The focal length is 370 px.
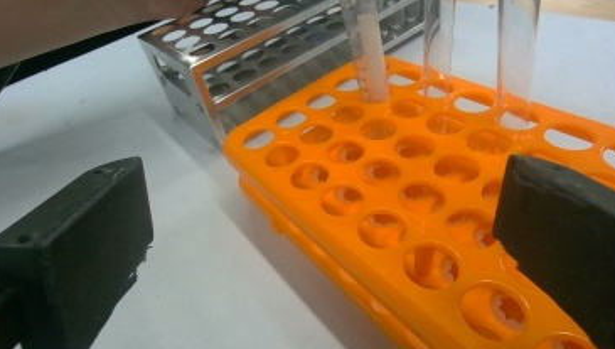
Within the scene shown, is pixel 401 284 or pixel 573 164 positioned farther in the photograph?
pixel 573 164

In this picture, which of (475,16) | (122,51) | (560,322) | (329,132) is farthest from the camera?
(122,51)

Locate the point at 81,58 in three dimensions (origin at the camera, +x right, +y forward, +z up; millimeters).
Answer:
(-306, 482, 158)

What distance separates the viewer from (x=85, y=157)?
306 millimetres

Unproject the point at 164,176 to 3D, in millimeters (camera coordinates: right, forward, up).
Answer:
(-106, 267, -1)

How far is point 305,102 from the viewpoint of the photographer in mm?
216

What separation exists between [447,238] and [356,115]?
9.4cm

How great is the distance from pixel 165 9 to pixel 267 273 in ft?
0.667

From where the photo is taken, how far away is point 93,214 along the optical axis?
0.068 m

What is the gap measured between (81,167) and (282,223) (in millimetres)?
209

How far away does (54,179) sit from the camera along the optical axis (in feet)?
0.952

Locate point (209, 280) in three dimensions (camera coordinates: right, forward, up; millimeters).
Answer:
(-53, 195, -57)

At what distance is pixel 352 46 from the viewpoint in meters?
0.188

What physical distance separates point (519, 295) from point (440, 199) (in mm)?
46

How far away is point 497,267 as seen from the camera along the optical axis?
12.1cm

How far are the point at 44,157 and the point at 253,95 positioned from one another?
0.206 meters

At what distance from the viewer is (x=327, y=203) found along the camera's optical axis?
15.6cm

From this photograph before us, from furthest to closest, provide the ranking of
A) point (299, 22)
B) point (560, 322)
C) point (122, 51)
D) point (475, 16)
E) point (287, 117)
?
point (122, 51)
point (475, 16)
point (299, 22)
point (287, 117)
point (560, 322)

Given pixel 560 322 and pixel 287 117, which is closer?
pixel 560 322

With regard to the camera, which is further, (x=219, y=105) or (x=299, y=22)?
(x=299, y=22)

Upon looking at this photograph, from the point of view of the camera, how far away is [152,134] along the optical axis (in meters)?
0.313

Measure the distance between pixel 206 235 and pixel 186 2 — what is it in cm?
17.2

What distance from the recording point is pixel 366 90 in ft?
0.654
